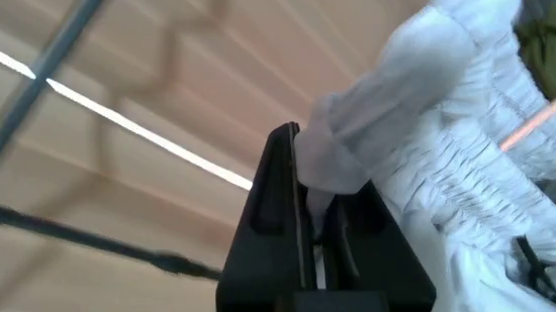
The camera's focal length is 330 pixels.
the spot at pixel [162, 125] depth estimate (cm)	60.8
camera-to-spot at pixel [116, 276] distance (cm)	63.3
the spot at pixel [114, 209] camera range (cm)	61.3
